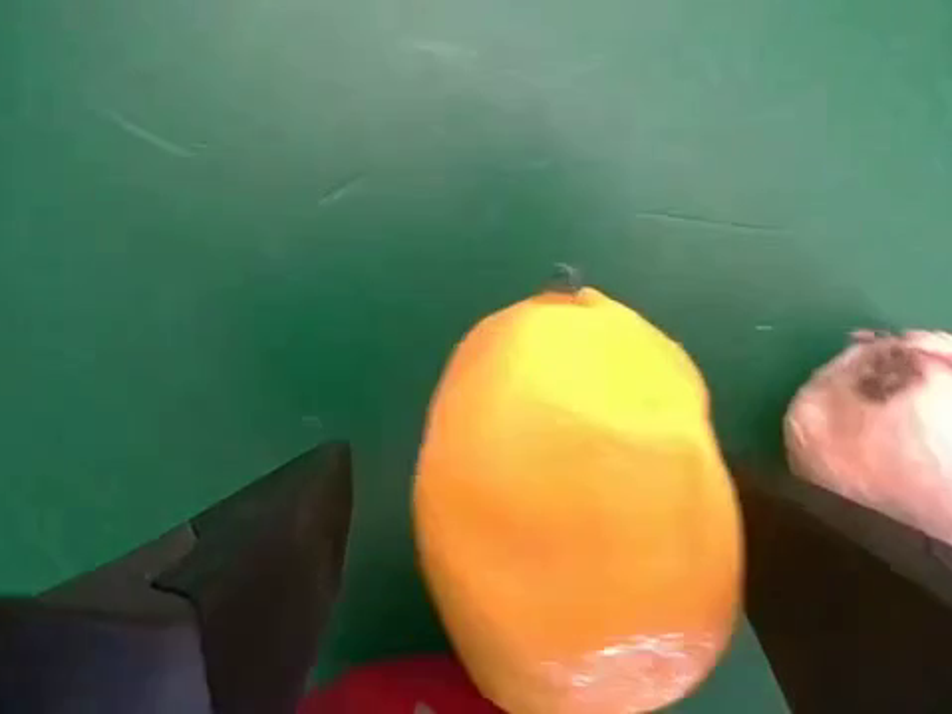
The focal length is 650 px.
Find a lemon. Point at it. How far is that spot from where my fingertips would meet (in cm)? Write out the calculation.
Where the fingertips would meet: pixel (541, 471), depth ≈ 10.9 cm
Lemon: pixel (577, 506), depth ≈ 8.0 cm
Forward = object depth - fingertip depth = 8.0 - 10.9 = -2.9 cm
Right of the fingertips ≈ 0.2 cm
Down from the fingertips ≈ -0.1 cm
Total distance = sqrt(forward^2 + right^2 + down^2) = sqrt((-2.9)^2 + 0.2^2 + (-0.1)^2) = 2.9 cm
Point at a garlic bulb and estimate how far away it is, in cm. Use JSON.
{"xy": [945, 446], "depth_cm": 8.6}
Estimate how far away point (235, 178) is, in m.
0.115
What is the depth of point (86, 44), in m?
0.110
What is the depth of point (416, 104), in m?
0.110
